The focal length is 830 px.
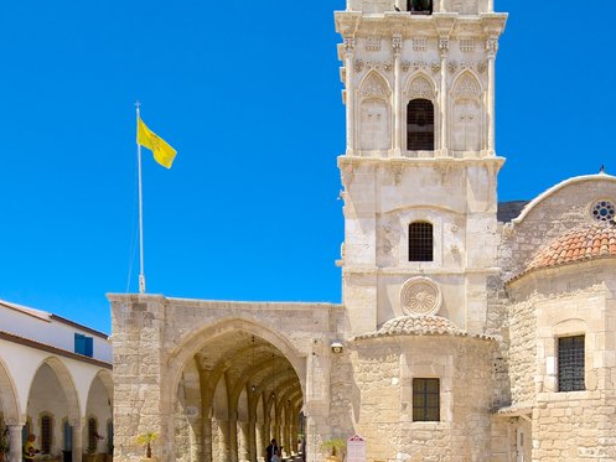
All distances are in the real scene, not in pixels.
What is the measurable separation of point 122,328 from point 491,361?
32.8ft

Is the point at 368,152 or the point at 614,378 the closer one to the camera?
the point at 614,378

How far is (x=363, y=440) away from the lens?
20933 millimetres

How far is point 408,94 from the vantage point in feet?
81.1

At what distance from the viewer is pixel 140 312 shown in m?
23.2

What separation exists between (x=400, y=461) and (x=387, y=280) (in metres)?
5.31

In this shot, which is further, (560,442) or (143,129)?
(143,129)

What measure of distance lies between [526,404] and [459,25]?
37.1 ft

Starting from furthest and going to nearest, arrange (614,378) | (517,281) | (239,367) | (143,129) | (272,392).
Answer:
1. (272,392)
2. (239,367)
3. (143,129)
4. (517,281)
5. (614,378)

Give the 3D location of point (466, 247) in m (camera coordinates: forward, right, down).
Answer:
(23.88, 4.64, 0.48)

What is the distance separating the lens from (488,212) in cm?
2388

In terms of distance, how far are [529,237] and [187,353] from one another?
10134mm

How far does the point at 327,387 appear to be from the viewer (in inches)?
888

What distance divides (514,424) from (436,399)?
2307mm

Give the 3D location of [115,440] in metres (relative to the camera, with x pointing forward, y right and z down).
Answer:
(22.81, -4.98, 5.49)

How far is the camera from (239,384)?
32.2 meters

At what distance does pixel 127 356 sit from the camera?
23.1m

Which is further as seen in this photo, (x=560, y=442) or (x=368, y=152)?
(x=368, y=152)

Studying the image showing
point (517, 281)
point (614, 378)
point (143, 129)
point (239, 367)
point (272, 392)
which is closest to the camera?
point (614, 378)

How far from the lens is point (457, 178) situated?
2423 cm

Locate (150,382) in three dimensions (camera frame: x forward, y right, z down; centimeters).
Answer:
(2296, -414, 401)

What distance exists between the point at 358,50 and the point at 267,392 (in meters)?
20.0

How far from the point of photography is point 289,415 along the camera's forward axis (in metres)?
51.6
